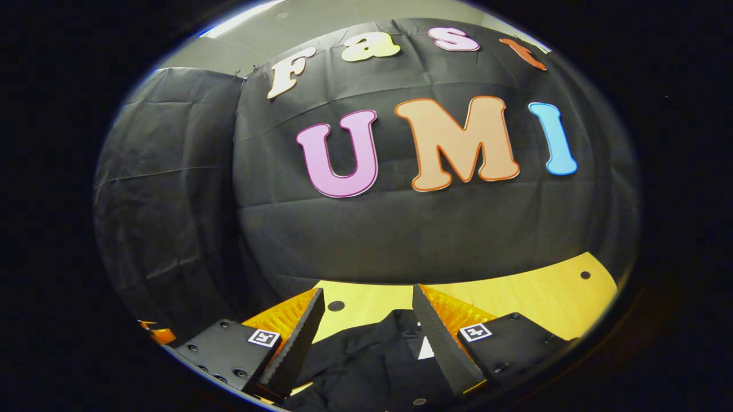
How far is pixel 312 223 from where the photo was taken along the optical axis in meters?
0.663

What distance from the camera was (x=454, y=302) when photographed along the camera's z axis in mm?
109

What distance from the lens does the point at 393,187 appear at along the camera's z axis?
55.1 centimetres

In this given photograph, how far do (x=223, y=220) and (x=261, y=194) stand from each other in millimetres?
243

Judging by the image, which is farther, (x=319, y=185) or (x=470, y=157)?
(x=319, y=185)

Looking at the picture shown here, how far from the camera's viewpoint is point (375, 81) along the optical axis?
447 millimetres

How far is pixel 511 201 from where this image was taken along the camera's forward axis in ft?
1.467

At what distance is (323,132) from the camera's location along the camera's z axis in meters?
0.540

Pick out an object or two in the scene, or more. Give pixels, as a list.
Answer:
- pale wooden bench [538, 300]

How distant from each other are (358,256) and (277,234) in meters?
0.355

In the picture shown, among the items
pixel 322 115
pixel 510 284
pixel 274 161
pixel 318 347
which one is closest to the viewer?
pixel 318 347

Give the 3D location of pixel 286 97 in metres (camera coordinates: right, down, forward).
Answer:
(-0.298, -0.561, 0.530)

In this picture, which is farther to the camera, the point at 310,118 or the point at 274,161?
the point at 274,161

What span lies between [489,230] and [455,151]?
296 mm

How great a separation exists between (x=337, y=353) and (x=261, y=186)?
0.714m

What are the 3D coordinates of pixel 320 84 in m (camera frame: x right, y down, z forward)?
(-0.153, -0.579, 0.492)

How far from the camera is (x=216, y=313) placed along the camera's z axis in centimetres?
57.6

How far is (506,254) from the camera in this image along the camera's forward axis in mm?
498
